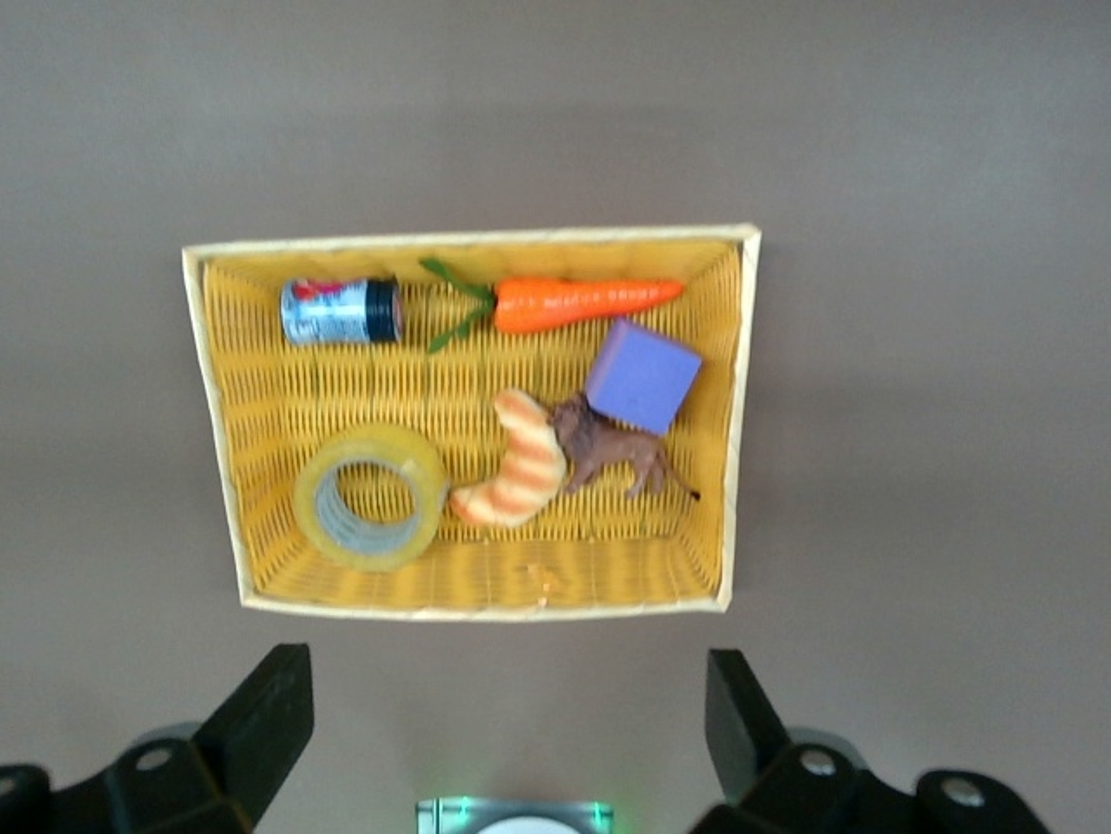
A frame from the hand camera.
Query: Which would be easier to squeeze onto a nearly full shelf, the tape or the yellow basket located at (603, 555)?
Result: The tape
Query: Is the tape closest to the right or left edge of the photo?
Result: Left
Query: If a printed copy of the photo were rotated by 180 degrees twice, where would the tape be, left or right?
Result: Left
